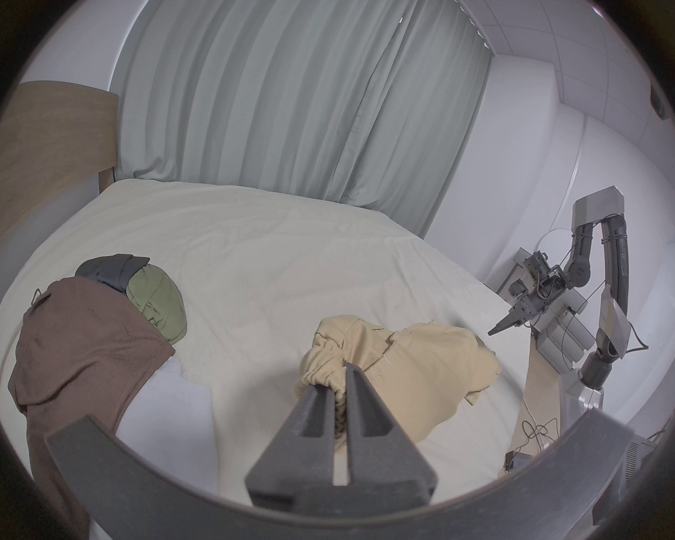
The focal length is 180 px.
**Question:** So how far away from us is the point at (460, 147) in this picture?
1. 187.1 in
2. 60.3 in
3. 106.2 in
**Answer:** 2

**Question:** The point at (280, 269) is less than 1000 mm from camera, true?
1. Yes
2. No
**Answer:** 1

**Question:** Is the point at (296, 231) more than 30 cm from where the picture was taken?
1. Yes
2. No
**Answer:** 1

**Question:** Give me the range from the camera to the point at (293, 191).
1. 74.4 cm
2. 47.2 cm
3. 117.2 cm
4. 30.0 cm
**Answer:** 3

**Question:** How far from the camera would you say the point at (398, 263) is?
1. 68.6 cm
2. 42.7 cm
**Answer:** 1

